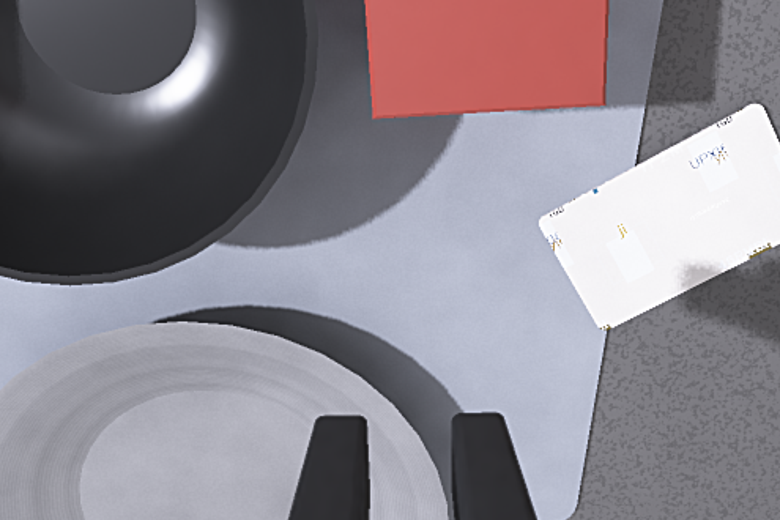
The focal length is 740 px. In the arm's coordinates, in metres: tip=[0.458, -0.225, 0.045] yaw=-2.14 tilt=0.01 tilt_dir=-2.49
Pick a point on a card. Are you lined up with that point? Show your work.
Card: pixel (678, 218)
Where the gripper would land: (399, 193)
Gap right in the image ≈ 0.100 m
Gap up in the image ≈ -0.012 m
Image right, in the arm's axes = (cos(yaw), sin(yaw)) = (cos(-2.14), sin(-2.14)) = (-0.539, -0.842)
Image up, in the arm's axes = (-sin(yaw), cos(yaw)) = (0.842, -0.539)
Move = gap right × image right + gap up × image up = 0.100 × (-0.539, -0.842) + (-0.012) × (0.842, -0.539) = (-0.064, -0.078) m
Target = tip + move = (0.458, -0.225) + (-0.064, -0.078) = (0.394, -0.303) m
Length of the move = √((-0.064)² + (-0.078)²) = 0.101 m
Lined up (within 0.02 m)? 0.101 ≥ 0.02, so no
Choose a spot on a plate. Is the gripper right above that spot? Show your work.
Plate: pixel (177, 438)
Where the gripper would land: (399, 193)
Gap right in the image ≈ -0.089 m
Gap up in the image ≈ -0.098 m
Image right, in the arm's axes = (cos(yaw), sin(yaw)) = (cos(-2.14), sin(-2.14)) = (-0.539, -0.842)
Image up, in the arm's axes = (-sin(yaw), cos(yaw)) = (0.842, -0.539)
Move = gap right × image right + gap up × image up = -0.089 × (-0.539, -0.842) + (-0.098) × (0.842, -0.539) = (-0.035, 0.128) m
Target = tip + move = (0.458, -0.225) + (-0.035, 0.128) = (0.423, -0.097) m
Length of the move = √((-0.035)² + 0.128²) = 0.133 m
Lined up (within 0.02 m)? 0.133 ≥ 0.02, so no
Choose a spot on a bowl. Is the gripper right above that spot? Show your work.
Bowl: pixel (30, 14)
Where the gripper would land: (399, 193)
Gap right in the image ≈ -0.116 m
Gap up in the image ≈ 0.067 m
Image right, in the arm's axes = (cos(yaw), sin(yaw)) = (cos(-2.14), sin(-2.14)) = (-0.539, -0.842)
Image up, in the arm's axes = (-sin(yaw), cos(yaw)) = (0.842, -0.539)
Move = gap right × image right + gap up × image up = -0.116 × (-0.539, -0.842) + 0.067 × (0.842, -0.539) = (0.119, 0.062) m
Target = tip + move = (0.458, -0.225) + (0.119, 0.062) = (0.577, -0.163) m
Length of the move = √(0.119² + 0.062²) = 0.134 m
Lined up (within 0.02 m)? 0.134 ≥ 0.02, so no
